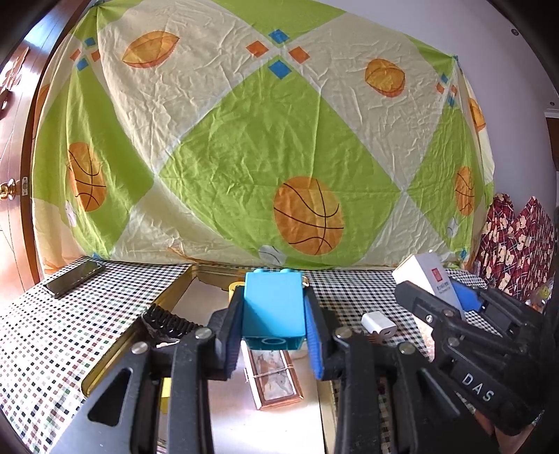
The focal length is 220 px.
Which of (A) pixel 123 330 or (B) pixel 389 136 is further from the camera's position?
(B) pixel 389 136

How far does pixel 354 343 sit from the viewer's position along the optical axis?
7.0 cm

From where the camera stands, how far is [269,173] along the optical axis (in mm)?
389

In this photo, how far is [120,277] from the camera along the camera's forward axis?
0.348 metres

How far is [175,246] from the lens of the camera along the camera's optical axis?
424 millimetres

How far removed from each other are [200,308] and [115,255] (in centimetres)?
27.0

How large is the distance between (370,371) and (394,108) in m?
0.551

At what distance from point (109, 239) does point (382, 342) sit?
54.8 cm

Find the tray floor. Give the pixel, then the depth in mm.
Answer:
[224,412], 137 mm

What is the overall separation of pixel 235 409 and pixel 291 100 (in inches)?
18.80

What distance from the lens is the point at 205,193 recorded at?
388mm

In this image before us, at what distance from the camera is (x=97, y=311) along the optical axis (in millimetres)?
233

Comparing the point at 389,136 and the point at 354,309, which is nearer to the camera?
the point at 354,309

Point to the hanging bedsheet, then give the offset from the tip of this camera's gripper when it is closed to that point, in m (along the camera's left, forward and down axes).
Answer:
(265,139), offset (0.015, 0.239, -0.219)

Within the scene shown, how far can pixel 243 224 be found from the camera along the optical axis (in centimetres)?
41.5

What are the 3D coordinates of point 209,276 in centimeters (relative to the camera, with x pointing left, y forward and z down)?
(10.9, 34.9, 6.4)

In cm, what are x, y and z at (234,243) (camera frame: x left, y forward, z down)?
(8.1, 44.0, 1.1)

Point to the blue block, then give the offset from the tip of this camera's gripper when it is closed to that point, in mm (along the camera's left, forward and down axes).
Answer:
[273,307], offset (0, -26, 0)

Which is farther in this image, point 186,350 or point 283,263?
point 283,263

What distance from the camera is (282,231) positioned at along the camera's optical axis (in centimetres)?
42.0
